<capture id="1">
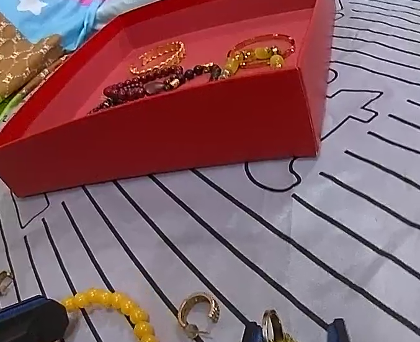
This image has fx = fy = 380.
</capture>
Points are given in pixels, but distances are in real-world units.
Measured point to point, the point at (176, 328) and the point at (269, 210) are 3 inches apart.
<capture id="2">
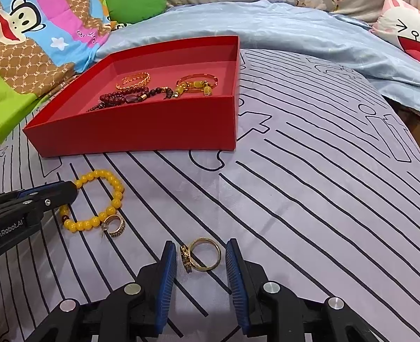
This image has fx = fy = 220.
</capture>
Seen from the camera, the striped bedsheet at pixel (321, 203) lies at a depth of 5 inches.
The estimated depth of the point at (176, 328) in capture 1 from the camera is 6 inches.
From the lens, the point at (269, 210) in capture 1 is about 7 inches away.
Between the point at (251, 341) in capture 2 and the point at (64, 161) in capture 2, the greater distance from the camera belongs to the point at (64, 161) in capture 2.
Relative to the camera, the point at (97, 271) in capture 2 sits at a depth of 5 inches.
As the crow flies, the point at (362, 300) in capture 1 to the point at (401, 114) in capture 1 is 4 inches.
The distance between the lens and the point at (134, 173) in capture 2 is 7 inches.
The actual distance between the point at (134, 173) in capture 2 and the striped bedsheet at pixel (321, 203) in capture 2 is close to 6 inches.
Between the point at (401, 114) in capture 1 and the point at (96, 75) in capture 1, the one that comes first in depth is the point at (401, 114) in capture 1.
